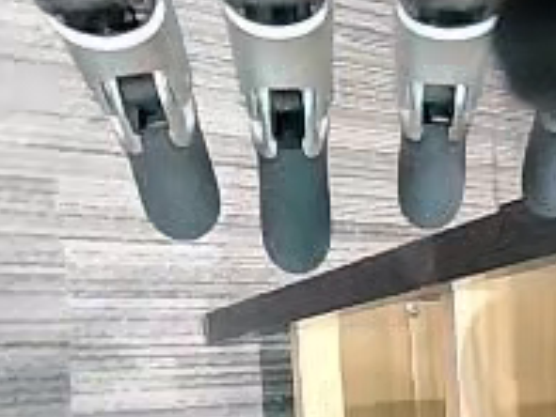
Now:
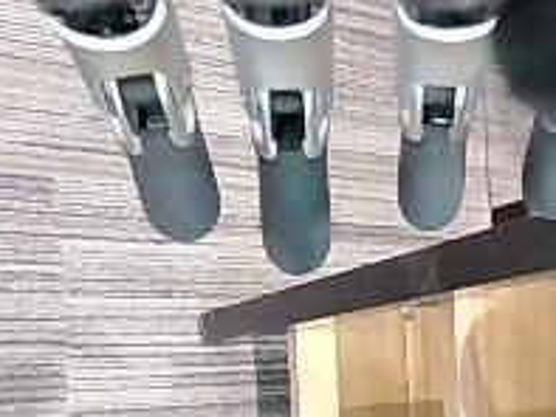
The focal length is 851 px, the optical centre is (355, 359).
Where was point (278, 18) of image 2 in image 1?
on the gripper
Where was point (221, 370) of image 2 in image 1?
[226, 371]
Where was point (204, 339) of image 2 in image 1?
[208, 339]
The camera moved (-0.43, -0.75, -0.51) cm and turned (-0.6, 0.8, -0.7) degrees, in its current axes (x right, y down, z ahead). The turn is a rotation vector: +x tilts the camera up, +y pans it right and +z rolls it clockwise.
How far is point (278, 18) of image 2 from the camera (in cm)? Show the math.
In image 1: it moves with the camera, so can't triangulate
Depth by eye ≈ 11.9 cm
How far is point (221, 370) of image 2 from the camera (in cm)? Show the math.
In image 1: (226, 371)
Lens distortion: small
Without the rotation = (226, 371) rotated by (0.6, -0.8, 0.7) degrees = (214, 360)
Parallax in y = 360 - 370 = -10 px
Pixels from centre = 360 - 359 = 1 px
Depth = (focal length · move down - pixels from centre · move ahead) / parallax = (851 · (-0.75) - 1 · (-0.51)) / (-10) = (-638.25 - (-0.51)) / (-10) = -637.74 / (-10) = 63.8 cm
